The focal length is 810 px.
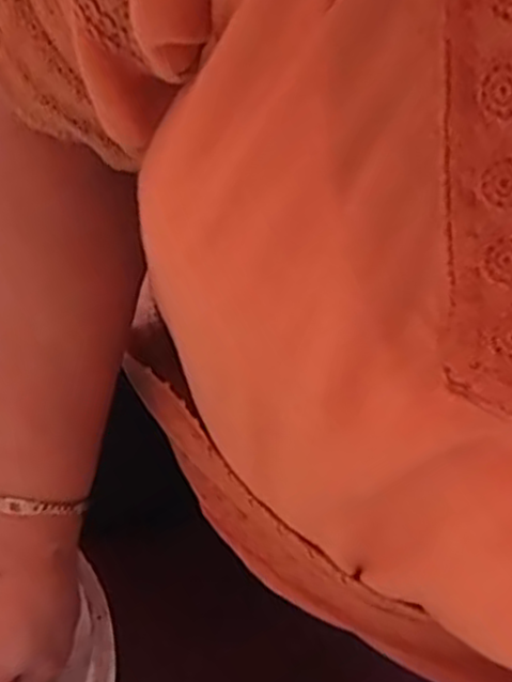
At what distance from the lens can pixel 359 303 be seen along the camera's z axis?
230 mm

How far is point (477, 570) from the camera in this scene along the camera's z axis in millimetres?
238

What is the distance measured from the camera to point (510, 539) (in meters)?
0.22

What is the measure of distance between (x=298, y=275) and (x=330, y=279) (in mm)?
11

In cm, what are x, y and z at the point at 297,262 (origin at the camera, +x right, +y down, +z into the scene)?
(1.0, -2.1, 23.7)

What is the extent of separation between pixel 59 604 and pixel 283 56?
11.14 inches

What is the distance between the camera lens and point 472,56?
0.20 m

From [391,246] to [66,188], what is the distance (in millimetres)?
184

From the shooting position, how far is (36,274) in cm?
36.4

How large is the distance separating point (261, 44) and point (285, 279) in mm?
62

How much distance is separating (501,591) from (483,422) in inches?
2.06

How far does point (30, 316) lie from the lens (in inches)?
14.58

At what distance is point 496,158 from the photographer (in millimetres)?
208

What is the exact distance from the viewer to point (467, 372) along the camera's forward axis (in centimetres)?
21.9

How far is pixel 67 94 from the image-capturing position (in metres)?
0.32

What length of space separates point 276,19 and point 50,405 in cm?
22.6

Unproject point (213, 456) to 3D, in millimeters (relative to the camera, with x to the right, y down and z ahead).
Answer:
(-21, 54, 373)

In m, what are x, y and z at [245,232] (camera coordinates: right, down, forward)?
(-0.004, -0.031, 0.245)
